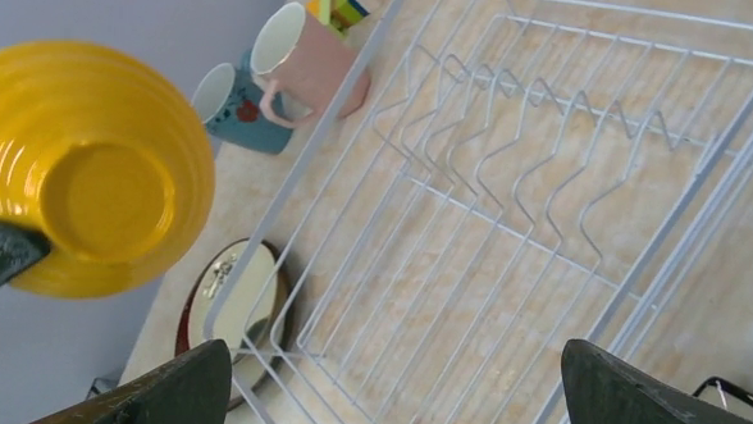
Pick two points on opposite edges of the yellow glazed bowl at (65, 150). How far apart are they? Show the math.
Real size ≈ 9.1 cm
Edge pixels: (12, 223), (155, 73)
Apparent size = √((155 − 12)² + (223 − 73)²) = 207 px
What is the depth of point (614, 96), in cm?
43.8
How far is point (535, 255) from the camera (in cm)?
43.6
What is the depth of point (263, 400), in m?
0.58
